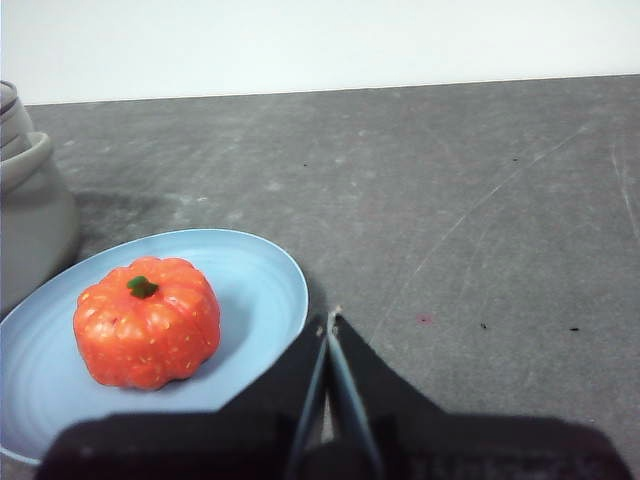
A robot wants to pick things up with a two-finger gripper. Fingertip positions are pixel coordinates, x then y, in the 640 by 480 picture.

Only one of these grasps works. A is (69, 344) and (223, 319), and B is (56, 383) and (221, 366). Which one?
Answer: A

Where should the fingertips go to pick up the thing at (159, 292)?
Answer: [[67, 356], [221, 288]]

